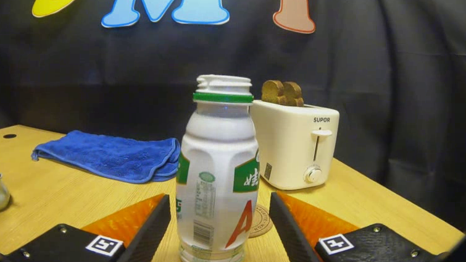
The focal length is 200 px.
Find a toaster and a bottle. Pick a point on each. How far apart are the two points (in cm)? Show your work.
Toaster: at (297, 144), depth ~ 29.6 cm
Bottle: at (216, 176), depth ~ 11.0 cm
Gap in the image plane ~ 12.7 cm
Depth gap = 29.6 - 11.0 = 18.6 cm
Total distance = sqrt(gap in the image plane**2 + depth gap**2) = sqrt(12.7**2 + 18.6**2) = 22.5 cm
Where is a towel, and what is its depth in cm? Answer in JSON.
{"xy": [110, 157], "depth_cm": 35.0}
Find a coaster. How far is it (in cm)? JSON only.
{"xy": [262, 219], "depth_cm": 23.5}
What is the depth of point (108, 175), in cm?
31.6
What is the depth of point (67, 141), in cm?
39.0
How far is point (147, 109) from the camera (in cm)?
49.5
